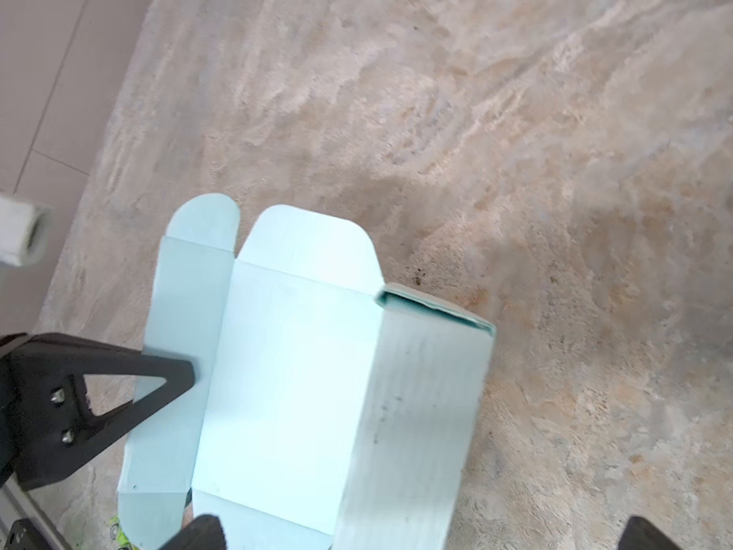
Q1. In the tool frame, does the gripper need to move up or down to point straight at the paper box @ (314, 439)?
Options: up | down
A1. down

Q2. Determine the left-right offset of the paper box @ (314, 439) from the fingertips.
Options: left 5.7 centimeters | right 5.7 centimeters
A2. left 5.7 centimeters

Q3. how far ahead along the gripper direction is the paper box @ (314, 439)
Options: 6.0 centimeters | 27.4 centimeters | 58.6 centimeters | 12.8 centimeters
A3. 12.8 centimeters

